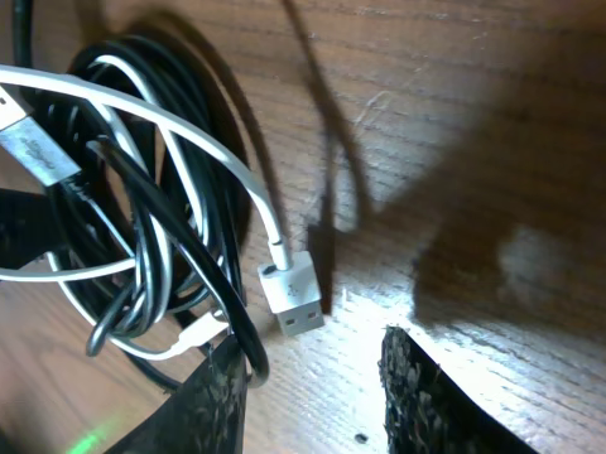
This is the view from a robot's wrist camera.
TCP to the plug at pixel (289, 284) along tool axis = 2.0 centimetres
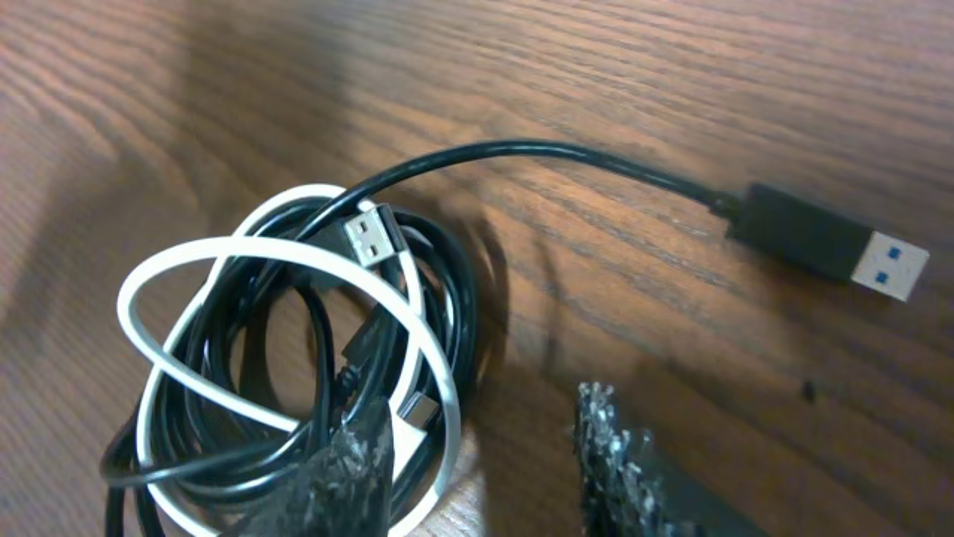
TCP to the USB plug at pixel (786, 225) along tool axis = 4.0 centimetres
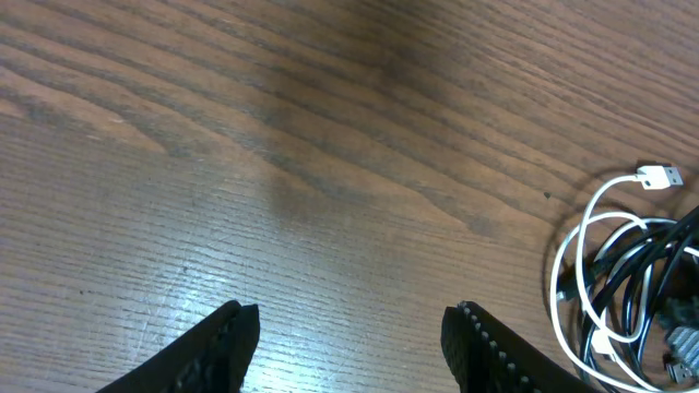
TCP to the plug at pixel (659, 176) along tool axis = 12.7 centimetres
